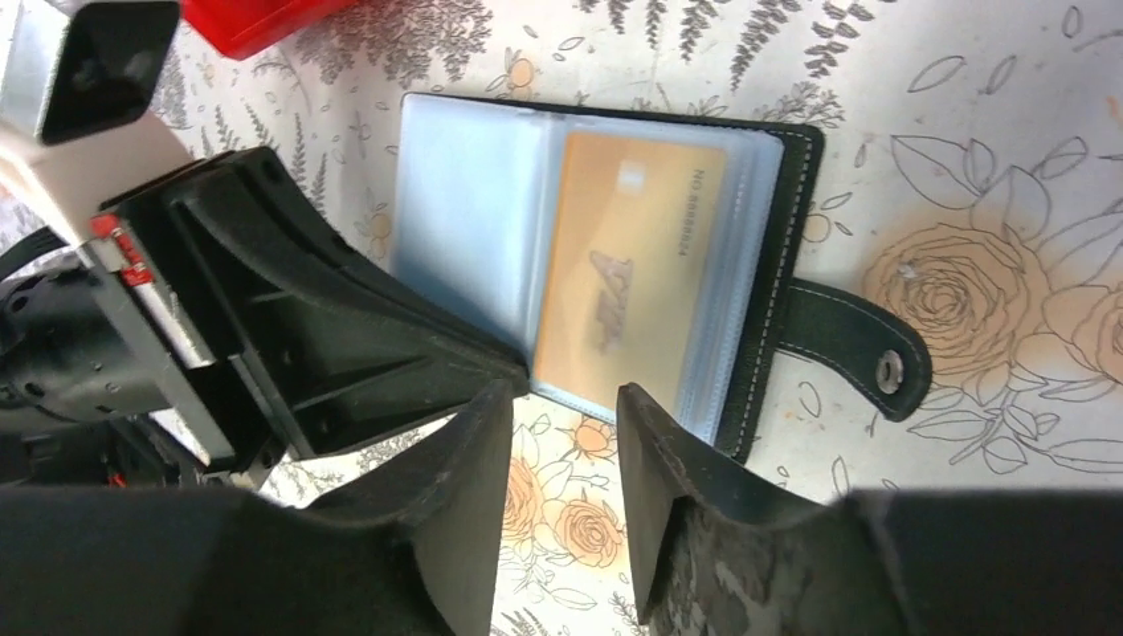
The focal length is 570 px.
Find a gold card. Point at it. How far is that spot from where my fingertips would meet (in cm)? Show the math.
Where the fingertips would meet: pixel (563, 395), depth ≈ 14.9 cm
Gold card: pixel (641, 186), depth ≈ 17.3 cm
Ahead = object depth − fingertip depth = 17.3 − 14.9 = 2.4 cm
Right of the fingertips ≈ 2.3 cm
Down from the fingertips ≈ -6.0 cm
Distance = √(ahead² + right² + down²) = √(2.4² + 2.3² + (-6.0)²) = 6.9 cm
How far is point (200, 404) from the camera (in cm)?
17.4
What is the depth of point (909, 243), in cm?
15.0
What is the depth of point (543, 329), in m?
0.20
